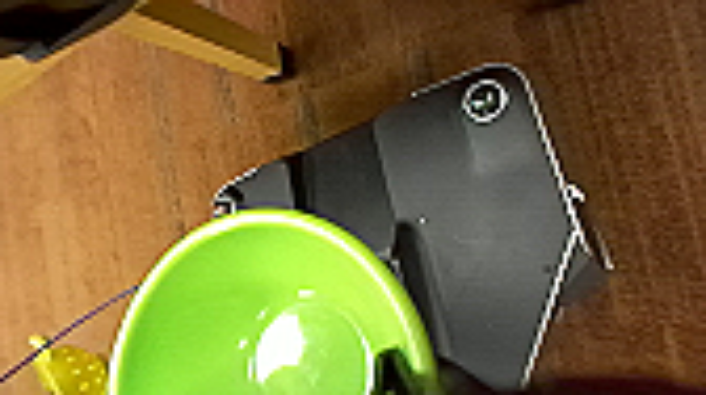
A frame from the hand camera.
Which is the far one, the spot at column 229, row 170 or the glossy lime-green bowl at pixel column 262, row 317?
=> spot at column 229, row 170
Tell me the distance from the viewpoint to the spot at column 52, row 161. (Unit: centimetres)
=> 183.0
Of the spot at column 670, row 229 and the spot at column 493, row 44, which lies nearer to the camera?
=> spot at column 670, row 229
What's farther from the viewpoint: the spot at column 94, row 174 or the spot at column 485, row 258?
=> spot at column 94, row 174
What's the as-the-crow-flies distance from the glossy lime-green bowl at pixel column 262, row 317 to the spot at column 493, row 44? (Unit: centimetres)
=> 74.8
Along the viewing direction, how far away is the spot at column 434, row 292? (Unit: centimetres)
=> 54.1
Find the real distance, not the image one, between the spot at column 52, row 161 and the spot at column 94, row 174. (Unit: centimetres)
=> 41.2
